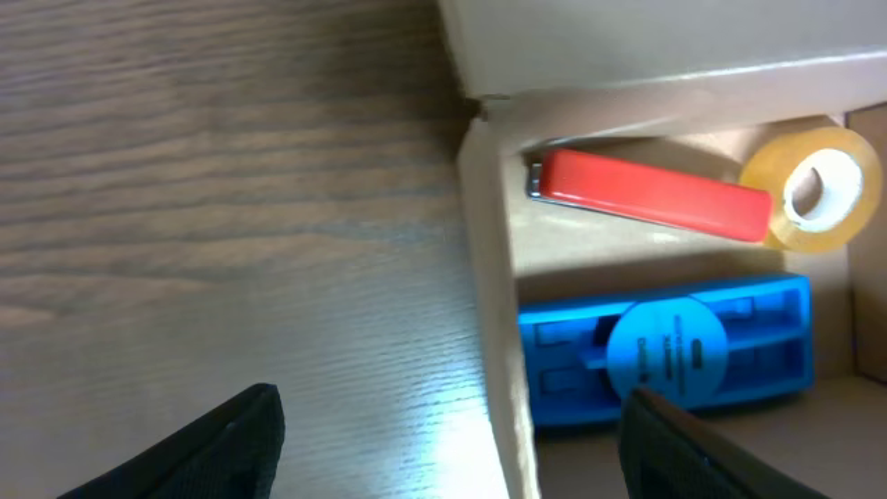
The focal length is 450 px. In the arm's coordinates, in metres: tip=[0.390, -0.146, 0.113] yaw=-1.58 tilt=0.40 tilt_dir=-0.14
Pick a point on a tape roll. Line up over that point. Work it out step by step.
Tape roll: at (829, 151)
Spot straight below the gripper: (431, 305)
Gap right in the picture ≈ 0.171 m
Gap up in the picture ≈ 0.072 m
Picture right, in the arm's axes = (cos(yaw), sin(yaw)) = (cos(-1.58), sin(-1.58)) = (-0.009, -1.000)
Picture up, in the arm's axes = (-sin(yaw), cos(yaw)) = (1.000, -0.009)
Move = gap right × picture right + gap up × picture up = 0.171 × (-0.009, -1.000) + 0.072 × (1.000, -0.009) = (0.070, -0.172) m
Target = tip + move = (0.390, -0.146) + (0.070, -0.172) = (0.460, -0.318) m
Distance to move = √(0.070² + (-0.172)²) = 0.186 m
Lined up already (within 0.02 m)? 0.186 ≥ 0.02, so no
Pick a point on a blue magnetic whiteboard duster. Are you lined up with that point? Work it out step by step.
Blue magnetic whiteboard duster: at (710, 341)
Spot straight below the gripper: (431, 305)
Gap right in the picture ≈ 0.120 m
Gap up in the picture ≈ -0.011 m
Picture right, in the arm's axes = (cos(yaw), sin(yaw)) = (cos(-1.58), sin(-1.58)) = (-0.009, -1.000)
Picture up, in the arm's axes = (-sin(yaw), cos(yaw)) = (1.000, -0.009)
Move = gap right × picture right + gap up × picture up = 0.120 × (-0.009, -1.000) + (-0.011) × (1.000, -0.009) = (-0.012, -0.120) m
Target = tip + move = (0.390, -0.146) + (-0.012, -0.120) = (0.378, -0.266) m
Distance to move = √((-0.012)² + (-0.120)²) = 0.121 m
Lined up (within 0.02 m)? 0.121 ≥ 0.02, so no
